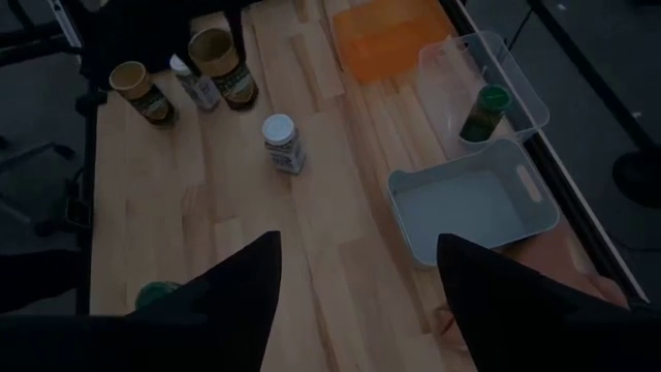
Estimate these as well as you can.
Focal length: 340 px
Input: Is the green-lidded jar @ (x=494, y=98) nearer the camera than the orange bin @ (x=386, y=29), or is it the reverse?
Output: green-lidded jar
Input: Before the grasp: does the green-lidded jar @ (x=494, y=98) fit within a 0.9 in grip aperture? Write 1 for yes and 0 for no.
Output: 0
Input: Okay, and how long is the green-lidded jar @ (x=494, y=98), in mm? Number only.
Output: 95
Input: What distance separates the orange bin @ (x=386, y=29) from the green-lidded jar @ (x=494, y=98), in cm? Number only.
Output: 31.2
